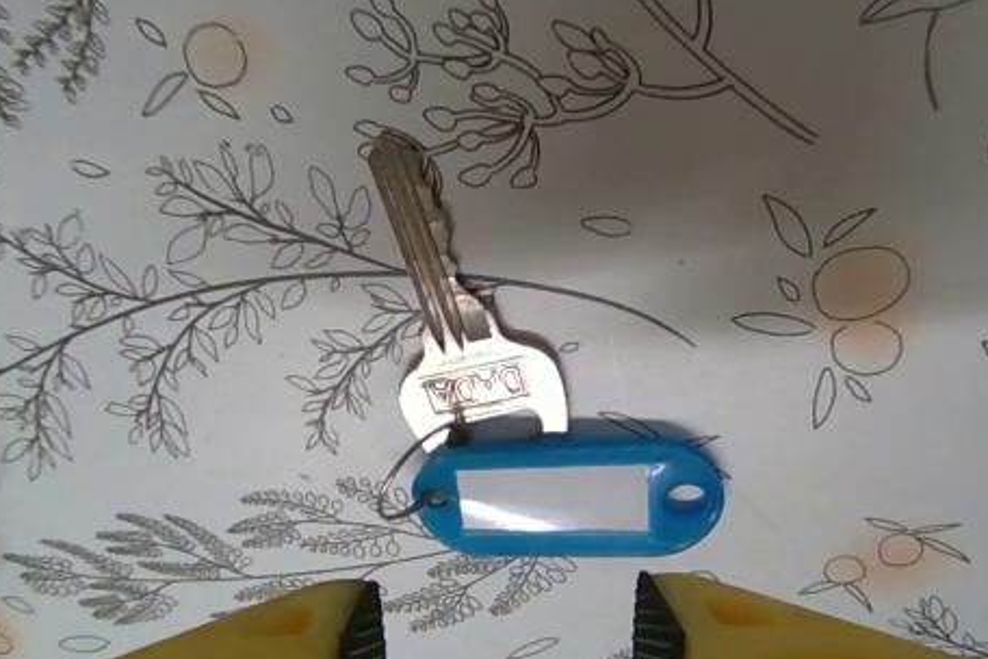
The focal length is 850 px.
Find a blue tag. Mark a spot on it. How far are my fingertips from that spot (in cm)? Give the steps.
Where the fingertips would meet: pixel (508, 614), depth ≈ 9.3 cm
Blue tag: pixel (557, 493), depth ≈ 13.6 cm
Ahead = object depth − fingertip depth = 13.6 − 9.3 = 4.3 cm
Right of the fingertips ≈ 0.8 cm
Down from the fingertips ≈ -0.3 cm
Total distance = √(ahead² + right² + down²) = √(4.3² + 0.8² + (-0.3)²) = 4.4 cm
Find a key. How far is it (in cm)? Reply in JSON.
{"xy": [475, 373], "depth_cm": 12.9}
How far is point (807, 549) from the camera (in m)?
0.134
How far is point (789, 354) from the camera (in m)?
0.121
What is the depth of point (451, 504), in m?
0.137
